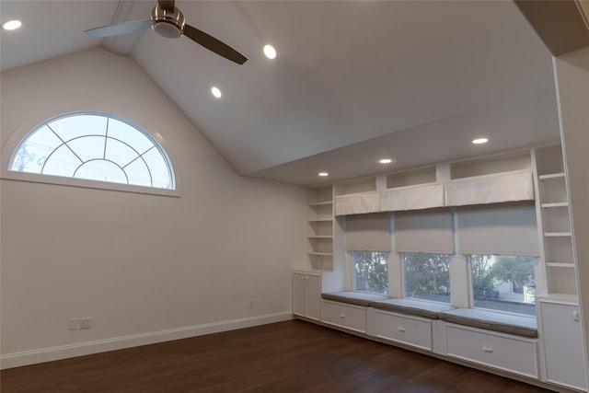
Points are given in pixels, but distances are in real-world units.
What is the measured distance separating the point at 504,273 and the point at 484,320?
0.80m

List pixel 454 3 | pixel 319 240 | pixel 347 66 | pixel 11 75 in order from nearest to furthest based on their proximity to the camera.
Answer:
1. pixel 454 3
2. pixel 347 66
3. pixel 11 75
4. pixel 319 240

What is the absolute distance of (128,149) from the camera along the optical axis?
4367mm

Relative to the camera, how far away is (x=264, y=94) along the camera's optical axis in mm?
3689

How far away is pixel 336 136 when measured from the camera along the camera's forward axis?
3650 mm

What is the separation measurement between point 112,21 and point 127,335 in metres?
3.66

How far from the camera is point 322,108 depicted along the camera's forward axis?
340 cm

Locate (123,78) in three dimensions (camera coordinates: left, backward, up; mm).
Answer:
(2265, -4367, 1563)

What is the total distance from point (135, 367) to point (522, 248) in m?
4.40

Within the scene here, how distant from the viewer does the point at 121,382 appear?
3113 mm

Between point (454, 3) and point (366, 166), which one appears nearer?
point (454, 3)

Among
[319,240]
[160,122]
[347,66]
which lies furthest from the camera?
[319,240]

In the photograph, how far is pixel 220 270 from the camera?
5.02 m

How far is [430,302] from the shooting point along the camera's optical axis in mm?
4438

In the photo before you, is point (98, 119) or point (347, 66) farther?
point (98, 119)

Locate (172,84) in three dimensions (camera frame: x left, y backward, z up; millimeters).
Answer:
(1641, -4430, 1511)

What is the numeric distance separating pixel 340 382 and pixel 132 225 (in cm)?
311

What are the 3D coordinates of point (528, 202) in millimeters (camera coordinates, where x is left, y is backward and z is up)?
(-2616, -3676, -62)

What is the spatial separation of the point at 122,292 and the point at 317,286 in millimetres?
2819

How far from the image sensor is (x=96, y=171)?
407cm

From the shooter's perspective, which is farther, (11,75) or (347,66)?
(11,75)

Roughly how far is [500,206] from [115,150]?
4831mm

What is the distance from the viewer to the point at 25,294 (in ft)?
11.5
